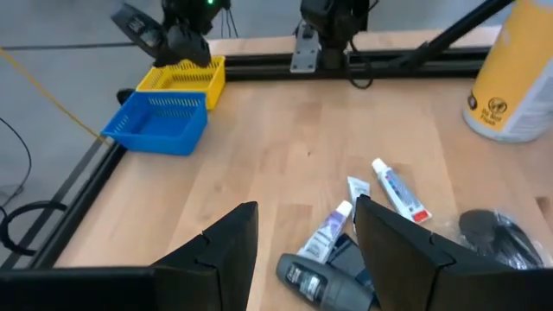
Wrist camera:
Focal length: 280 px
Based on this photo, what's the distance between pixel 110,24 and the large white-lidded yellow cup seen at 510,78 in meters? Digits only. 3.678
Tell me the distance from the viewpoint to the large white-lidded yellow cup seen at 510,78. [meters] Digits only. 0.352
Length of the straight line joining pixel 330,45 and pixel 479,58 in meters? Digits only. 0.279
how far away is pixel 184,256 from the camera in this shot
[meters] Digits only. 0.063
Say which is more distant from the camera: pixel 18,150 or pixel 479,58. pixel 18,150
